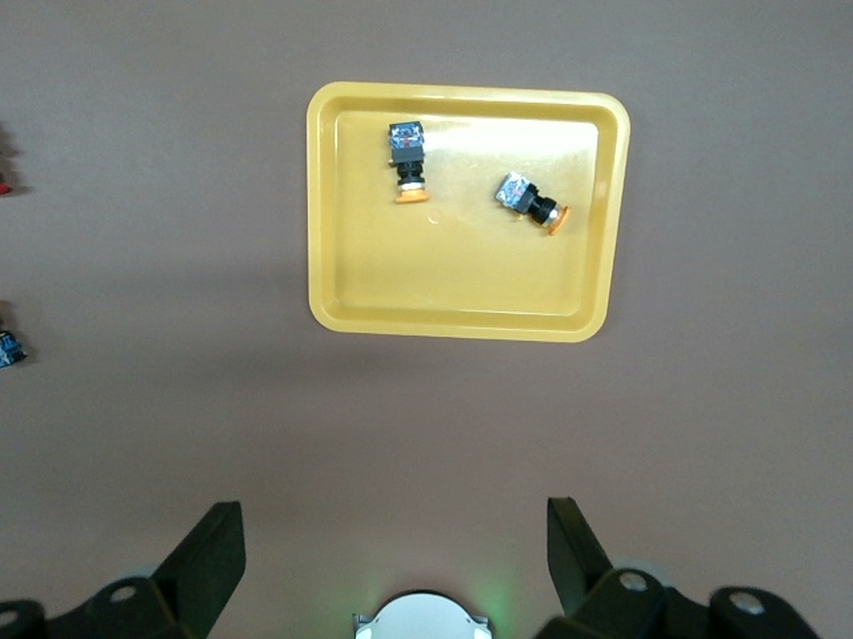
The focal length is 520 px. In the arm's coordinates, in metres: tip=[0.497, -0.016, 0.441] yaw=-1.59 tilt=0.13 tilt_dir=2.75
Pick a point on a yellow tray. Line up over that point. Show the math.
Yellow tray: at (451, 265)
Spot straight below the gripper: (435, 281)
Gap right in the image ≈ 0.019 m
Gap up in the image ≈ 0.019 m
Image right, in the arm's axes = (cos(yaw), sin(yaw)) = (cos(-1.59), sin(-1.59)) = (-0.019, -1.000)
Image up, in the arm's axes = (-sin(yaw), cos(yaw)) = (1.000, -0.019)
Move = gap right × image right + gap up × image up = 0.019 × (-0.019, -1.000) + 0.019 × (1.000, -0.019) = (0.019, -0.019) m
Goal = tip + move = (0.497, -0.016) + (0.019, -0.019) = (0.516, -0.035) m
Length of the move = √(0.019² + (-0.019)²) = 0.027 m
Already lined up (within 0.02 m)? 0.027 ≥ 0.02, so no
